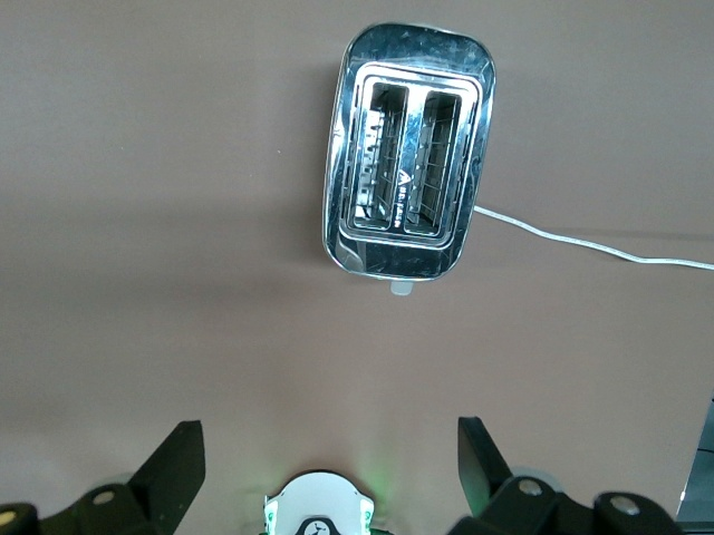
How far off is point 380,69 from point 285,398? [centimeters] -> 50.8 cm.
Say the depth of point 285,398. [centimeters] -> 68.8 cm.
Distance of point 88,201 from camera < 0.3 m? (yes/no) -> No.
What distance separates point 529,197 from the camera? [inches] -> 24.4 in.
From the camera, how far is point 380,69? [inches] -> 15.5 in.
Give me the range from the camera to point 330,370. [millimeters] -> 680 mm.
